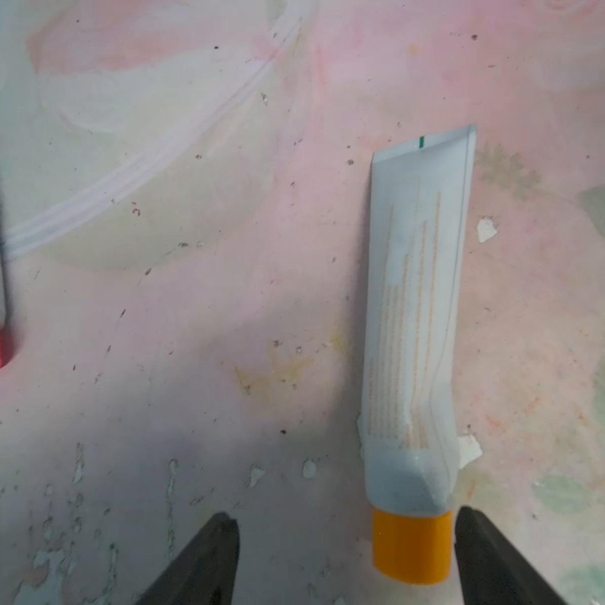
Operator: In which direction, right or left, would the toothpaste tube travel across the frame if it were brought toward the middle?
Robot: Left.
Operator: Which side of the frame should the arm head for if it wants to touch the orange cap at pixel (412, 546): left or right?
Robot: Right.
